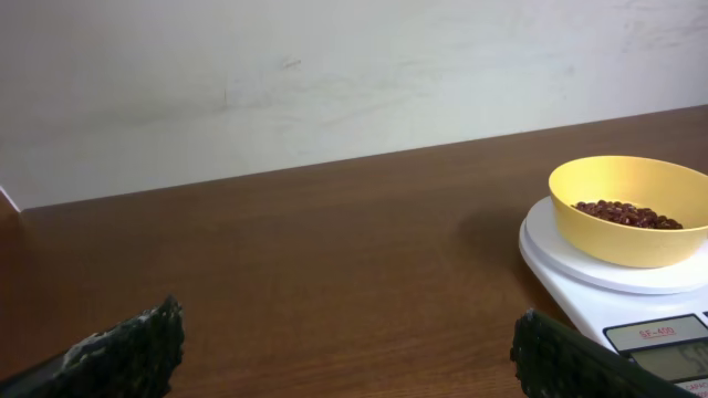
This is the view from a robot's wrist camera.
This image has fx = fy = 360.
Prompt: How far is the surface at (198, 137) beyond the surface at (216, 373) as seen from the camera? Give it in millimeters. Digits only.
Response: 302

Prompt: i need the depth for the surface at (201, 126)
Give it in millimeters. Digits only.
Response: 582

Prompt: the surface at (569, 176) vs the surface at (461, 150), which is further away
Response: surface at (461, 150)

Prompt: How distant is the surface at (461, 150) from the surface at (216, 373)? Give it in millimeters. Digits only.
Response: 482

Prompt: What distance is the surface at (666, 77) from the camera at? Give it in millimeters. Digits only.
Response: 606

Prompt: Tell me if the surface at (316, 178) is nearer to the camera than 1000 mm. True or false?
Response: True

